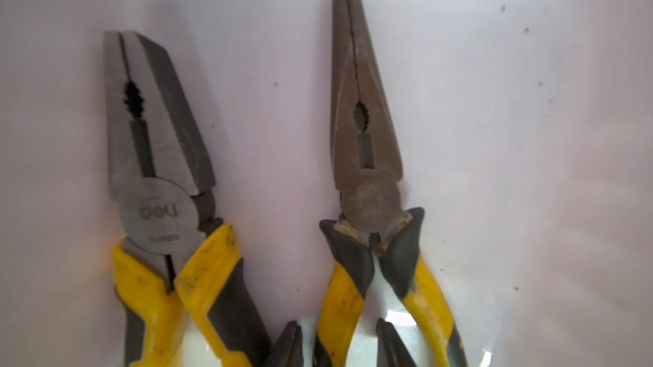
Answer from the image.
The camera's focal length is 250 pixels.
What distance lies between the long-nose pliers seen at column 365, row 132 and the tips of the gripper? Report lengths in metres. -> Around 0.070 metres
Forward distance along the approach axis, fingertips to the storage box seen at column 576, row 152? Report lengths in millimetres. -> Around 19 millimetres
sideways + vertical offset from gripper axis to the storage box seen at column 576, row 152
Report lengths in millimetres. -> Right: 79 millimetres; up: 60 millimetres
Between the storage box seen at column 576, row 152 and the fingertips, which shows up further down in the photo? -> The fingertips
